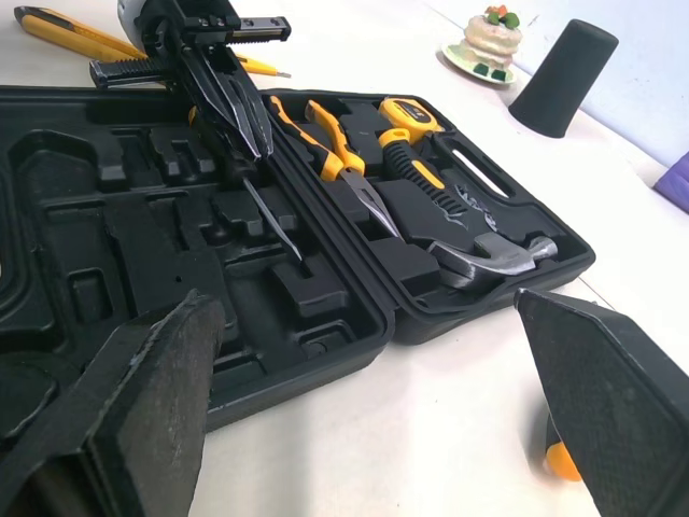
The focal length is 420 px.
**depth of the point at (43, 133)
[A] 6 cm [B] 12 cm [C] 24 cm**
[C]

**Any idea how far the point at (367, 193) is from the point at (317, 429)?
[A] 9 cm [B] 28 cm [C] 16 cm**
[C]

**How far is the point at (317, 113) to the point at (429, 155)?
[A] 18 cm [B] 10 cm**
[B]

